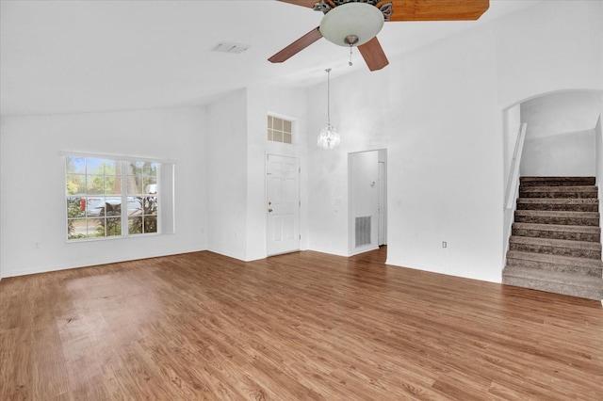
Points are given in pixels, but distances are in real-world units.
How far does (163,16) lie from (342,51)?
2.84m

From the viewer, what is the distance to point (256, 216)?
6.13 m

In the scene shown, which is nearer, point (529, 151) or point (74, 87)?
point (74, 87)

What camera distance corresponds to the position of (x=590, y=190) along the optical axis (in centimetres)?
510

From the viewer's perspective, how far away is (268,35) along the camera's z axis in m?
3.71

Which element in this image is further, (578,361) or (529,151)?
(529,151)

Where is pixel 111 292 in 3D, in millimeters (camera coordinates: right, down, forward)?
(-2557, 1237, 4141)

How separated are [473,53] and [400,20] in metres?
3.04

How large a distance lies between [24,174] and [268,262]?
431 centimetres

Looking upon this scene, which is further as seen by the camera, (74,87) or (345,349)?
(74,87)

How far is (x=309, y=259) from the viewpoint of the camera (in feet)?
20.1

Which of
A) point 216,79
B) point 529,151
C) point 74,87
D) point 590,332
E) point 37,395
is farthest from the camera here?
point 529,151

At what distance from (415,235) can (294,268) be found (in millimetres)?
2178

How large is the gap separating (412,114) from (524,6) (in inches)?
77.1

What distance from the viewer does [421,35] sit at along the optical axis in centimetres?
464

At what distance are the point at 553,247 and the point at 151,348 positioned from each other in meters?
5.38

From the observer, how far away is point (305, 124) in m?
7.06

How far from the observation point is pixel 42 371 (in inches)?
89.4

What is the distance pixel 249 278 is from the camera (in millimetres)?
4785

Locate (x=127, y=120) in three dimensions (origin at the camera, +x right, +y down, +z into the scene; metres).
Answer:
(-3.45, -1.60, 6.10)

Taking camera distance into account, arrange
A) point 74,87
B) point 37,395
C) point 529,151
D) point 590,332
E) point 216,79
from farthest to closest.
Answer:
point 529,151 → point 216,79 → point 74,87 → point 590,332 → point 37,395

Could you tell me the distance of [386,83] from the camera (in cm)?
566

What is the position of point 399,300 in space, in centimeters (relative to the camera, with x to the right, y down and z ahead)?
(118, 122, 373)
